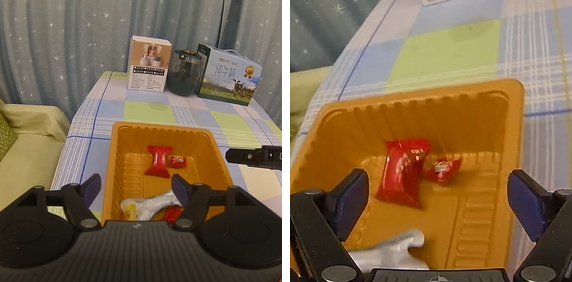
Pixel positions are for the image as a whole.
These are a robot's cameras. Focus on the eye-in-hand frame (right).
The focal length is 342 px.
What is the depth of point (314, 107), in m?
0.485
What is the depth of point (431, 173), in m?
0.312
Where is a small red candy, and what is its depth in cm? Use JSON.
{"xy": [445, 168], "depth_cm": 30.2}
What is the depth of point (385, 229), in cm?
29.7
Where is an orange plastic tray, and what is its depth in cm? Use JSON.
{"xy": [421, 105], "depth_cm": 30.6}
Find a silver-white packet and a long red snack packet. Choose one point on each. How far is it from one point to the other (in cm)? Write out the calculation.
Silver-white packet: pixel (394, 251), depth ≈ 24.9 cm
Long red snack packet: pixel (404, 172), depth ≈ 29.9 cm
Gap in the image plane ≈ 5.6 cm
Depth gap = 29.9 - 24.9 = 5.0 cm
Straight-line distance = √(gap in the image plane² + depth gap²) = √(5.6² + 5.0²) = 7.5 cm
